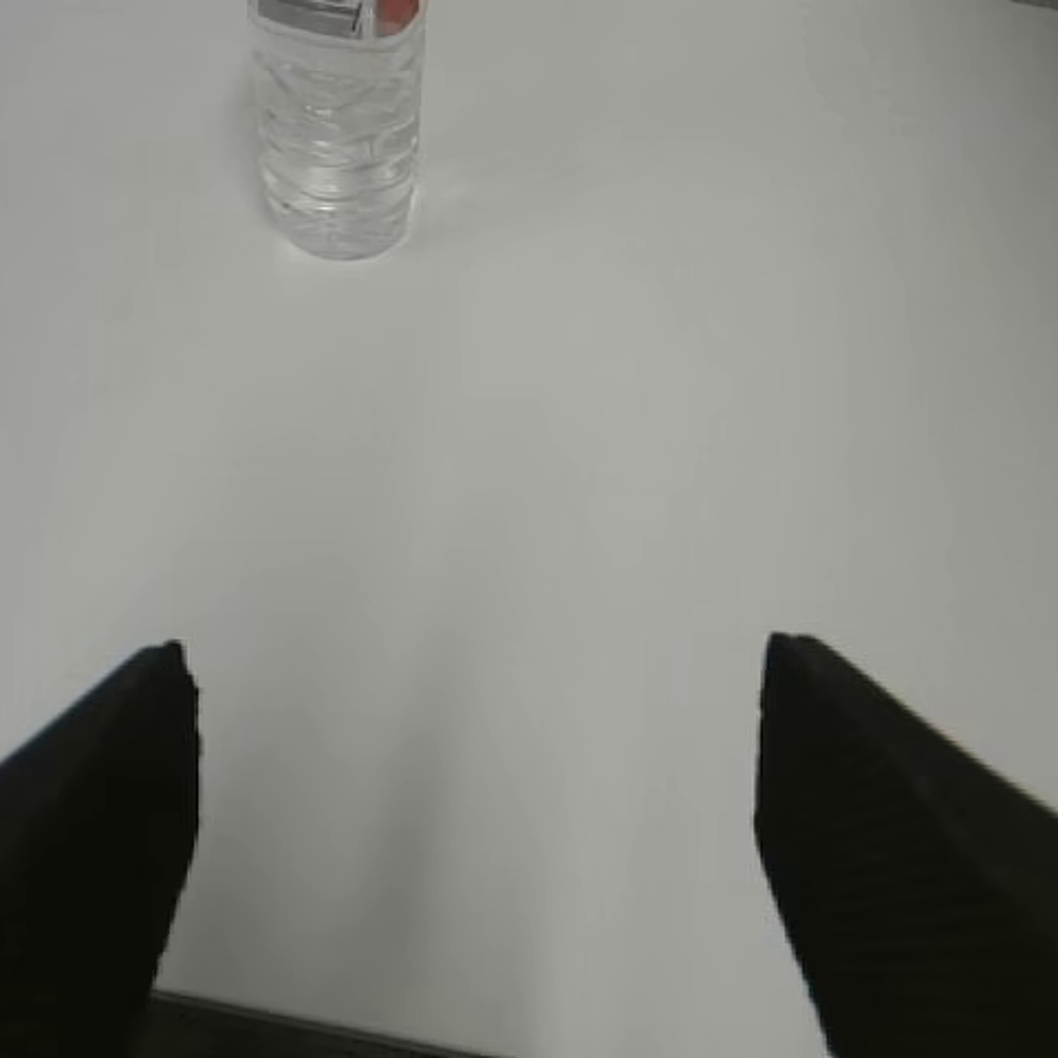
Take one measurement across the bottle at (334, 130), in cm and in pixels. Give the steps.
Real span ≈ 5.8 cm
Edge pixels: (258, 130), (417, 130)
Apparent span = 417 − 258 = 159 px
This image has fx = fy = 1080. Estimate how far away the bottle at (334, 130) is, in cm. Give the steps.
Depth = focal length × real span / apparent span = 1080 × 5.8 / 159 = 39.4 cm
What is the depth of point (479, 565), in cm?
37.1
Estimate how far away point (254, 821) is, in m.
0.312
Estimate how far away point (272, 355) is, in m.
0.412
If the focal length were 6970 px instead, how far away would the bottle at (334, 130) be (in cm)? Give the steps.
Depth = focal length × real span / apparent span = 6970 × 5.8 / 159 = 254.3 cm
